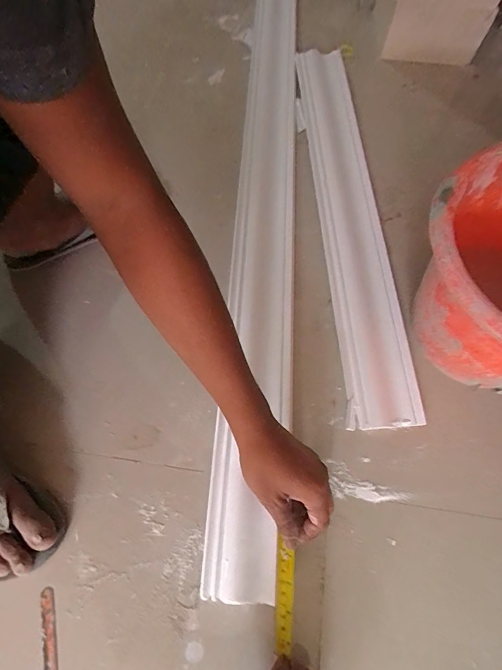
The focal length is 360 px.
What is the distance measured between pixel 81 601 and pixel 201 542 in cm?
13.5

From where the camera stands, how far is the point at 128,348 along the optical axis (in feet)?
1.661

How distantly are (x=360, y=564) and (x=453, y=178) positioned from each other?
43.5 centimetres

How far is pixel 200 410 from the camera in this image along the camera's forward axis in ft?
1.538

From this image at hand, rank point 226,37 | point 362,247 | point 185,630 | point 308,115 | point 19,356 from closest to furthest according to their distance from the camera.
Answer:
1. point 185,630
2. point 19,356
3. point 362,247
4. point 308,115
5. point 226,37

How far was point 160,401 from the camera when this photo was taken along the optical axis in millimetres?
472

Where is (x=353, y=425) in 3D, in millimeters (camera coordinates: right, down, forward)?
(132, 117, 464)

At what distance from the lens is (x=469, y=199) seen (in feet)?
1.472

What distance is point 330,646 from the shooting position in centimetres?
36.8

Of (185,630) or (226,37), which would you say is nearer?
(185,630)

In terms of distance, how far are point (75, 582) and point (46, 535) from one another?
0.060 meters

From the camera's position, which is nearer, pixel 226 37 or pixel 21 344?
pixel 21 344

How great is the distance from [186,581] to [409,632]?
245mm

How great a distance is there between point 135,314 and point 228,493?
0.904 ft

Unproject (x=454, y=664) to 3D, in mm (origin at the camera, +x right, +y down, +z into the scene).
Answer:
(212, 343, 368)

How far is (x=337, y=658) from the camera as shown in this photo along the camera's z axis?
364 millimetres

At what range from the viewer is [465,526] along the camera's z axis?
0.420 metres

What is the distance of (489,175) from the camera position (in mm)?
420

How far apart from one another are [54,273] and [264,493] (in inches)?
17.45

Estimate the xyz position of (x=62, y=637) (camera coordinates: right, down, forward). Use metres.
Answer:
(-0.192, 0.308, 0.367)

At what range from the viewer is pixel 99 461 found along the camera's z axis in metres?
0.441

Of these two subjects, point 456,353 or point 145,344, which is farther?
point 145,344

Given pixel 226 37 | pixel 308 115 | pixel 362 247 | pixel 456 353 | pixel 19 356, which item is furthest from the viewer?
pixel 226 37
